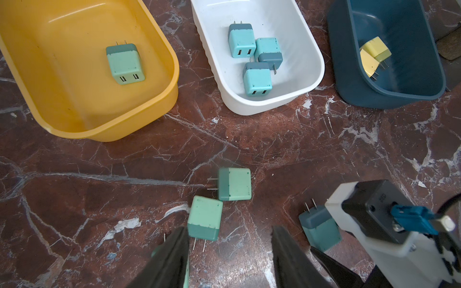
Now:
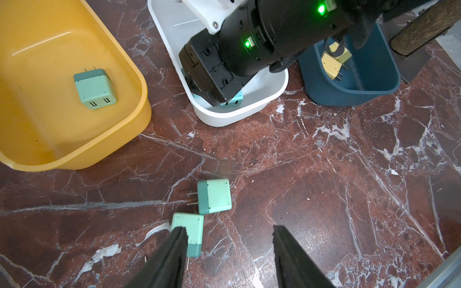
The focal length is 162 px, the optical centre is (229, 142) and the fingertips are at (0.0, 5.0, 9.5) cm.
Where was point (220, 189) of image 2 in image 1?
[241, 178]
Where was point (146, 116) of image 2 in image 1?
[174, 96]
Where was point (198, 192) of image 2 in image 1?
[219, 178]
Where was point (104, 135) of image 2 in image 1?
[134, 112]
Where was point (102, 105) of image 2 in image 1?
[131, 80]
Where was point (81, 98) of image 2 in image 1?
[112, 72]
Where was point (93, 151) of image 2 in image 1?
[121, 126]
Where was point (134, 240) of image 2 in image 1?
[154, 217]
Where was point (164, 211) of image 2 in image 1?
[184, 193]
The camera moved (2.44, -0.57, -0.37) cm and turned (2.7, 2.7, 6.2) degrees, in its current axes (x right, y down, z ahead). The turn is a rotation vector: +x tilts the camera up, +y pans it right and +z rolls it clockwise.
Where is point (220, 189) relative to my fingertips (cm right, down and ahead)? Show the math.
In image 1: (241, 178)
Lens distortion: small
Without the rotation = (241, 178) rotated by (-2.7, -2.7, -6.2) degrees = (238, 185)
Parallax in x = 238 - 220 = 18 px
Pixels from centre = 238 - 229 = 9 px
Depth = (focal length * move right - pixels from centre * move ahead) / parallax = (162 * 2.44 - 9 * (-0.37)) / 18 = (395.28 - (-3.33)) / 18 = 398.61 / 18 = 22.1 cm
Right of the camera ~ -1.2 cm
Down from the camera ~ 5.9 cm
From the fingertips = (right, down, depth) - fingertips = (-1.2, 5.9, 22.1) - (0.0, 5.0, 9.5) = (-1.2, 0.9, 12.6) cm
Between the fingers? no
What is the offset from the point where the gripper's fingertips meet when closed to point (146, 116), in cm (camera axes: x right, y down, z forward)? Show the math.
In image 1: (174, 96)
Lens distortion: small
Without the rotation = (174, 96) rotated by (-2.7, -2.7, -6.2) degrees = (162, 110)
Parallax in x = 162 - 146 = 16 px
Pixels from centre = 162 - 229 = -67 px
Depth = (focal length * move right - pixels from centre * move ahead) / parallax = (162 * 2.44 - (-67) * (-0.37)) / 16 = (395.28 - 24.79) / 16 = 370.49 / 16 = 23.2 cm
Right of the camera = (x - centre x) * depth / focal length = (146 - 229) * 23.2 / 162 = -11.9 cm
Down from the camera = (y - centre y) * depth / focal length = (116 - 142) * 23.2 / 162 = -3.7 cm
From the fingertips = (right, down, depth) - fingertips = (-11.9, -3.7, 23.2) - (0.0, 5.0, 9.5) = (-11.9, -8.7, 13.7) cm
Between the fingers? no
